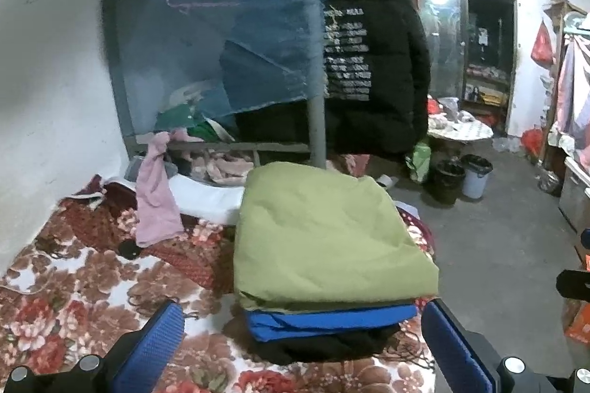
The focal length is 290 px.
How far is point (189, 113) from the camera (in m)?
0.997
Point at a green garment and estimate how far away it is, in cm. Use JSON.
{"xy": [322, 241], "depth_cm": 49.4}
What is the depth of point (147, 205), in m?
0.937
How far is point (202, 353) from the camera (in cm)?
54.6
